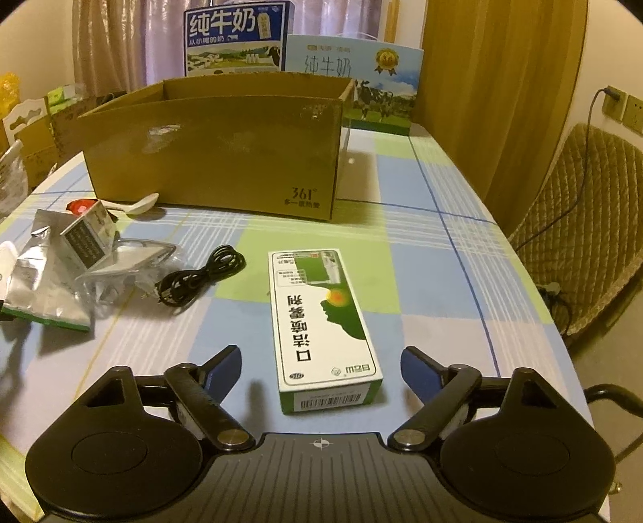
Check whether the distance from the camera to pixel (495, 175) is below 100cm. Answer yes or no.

yes

